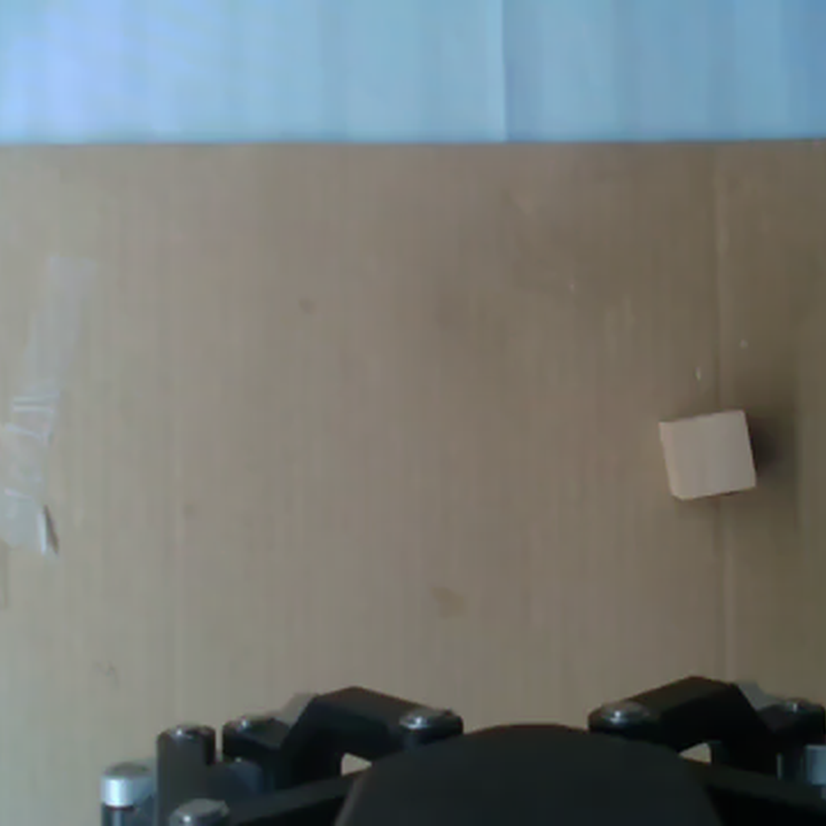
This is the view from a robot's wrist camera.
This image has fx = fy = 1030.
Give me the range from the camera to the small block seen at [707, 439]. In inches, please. 15.6 in or so.
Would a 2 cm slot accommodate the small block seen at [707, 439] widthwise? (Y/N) N
